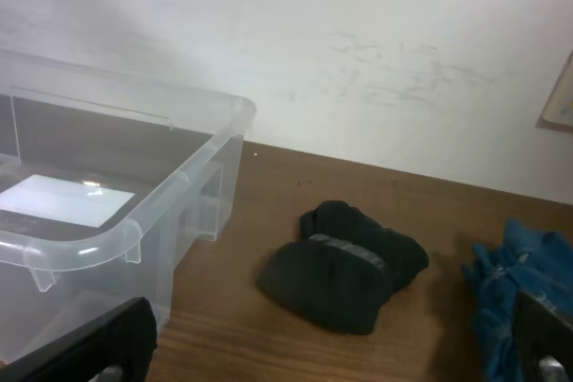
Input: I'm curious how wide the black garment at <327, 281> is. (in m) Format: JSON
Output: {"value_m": 0.102}
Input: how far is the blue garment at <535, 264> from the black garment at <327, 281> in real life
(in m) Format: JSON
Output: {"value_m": 0.217}
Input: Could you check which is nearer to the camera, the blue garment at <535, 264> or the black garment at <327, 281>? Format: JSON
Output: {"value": "black garment"}
